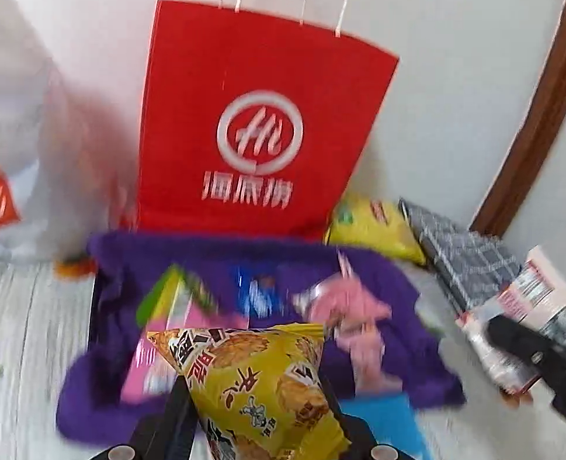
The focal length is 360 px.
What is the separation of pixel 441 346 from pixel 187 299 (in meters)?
0.32

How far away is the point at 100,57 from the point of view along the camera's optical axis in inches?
13.59

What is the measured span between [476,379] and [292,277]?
10.29 inches

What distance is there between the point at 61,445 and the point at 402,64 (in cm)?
59.8

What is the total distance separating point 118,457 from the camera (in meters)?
0.06

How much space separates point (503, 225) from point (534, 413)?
44.1 centimetres

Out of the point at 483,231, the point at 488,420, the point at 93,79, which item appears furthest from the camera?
the point at 483,231

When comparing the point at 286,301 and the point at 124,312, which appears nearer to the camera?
the point at 124,312

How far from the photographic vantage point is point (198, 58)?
0.28 metres

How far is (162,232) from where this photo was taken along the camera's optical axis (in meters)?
0.36

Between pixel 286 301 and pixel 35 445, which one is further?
pixel 286 301

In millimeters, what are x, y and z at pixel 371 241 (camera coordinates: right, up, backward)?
(120, -13, -480)

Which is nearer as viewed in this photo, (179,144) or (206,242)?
(179,144)

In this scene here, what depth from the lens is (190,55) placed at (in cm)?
27.6

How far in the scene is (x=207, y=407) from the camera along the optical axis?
9.0 centimetres

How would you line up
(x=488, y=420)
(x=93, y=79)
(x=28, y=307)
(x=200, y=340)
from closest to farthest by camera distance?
1. (x=200, y=340)
2. (x=28, y=307)
3. (x=488, y=420)
4. (x=93, y=79)

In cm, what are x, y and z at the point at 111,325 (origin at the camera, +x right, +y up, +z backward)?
(-14.8, -7.9, -27.8)

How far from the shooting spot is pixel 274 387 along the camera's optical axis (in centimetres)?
8.3

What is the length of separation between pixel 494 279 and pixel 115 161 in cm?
62.4

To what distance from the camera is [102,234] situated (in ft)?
1.07

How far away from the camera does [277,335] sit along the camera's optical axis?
0.356 ft

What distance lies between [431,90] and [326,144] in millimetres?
282

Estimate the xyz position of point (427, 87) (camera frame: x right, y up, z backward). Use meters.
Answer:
(0.230, 0.234, -0.509)
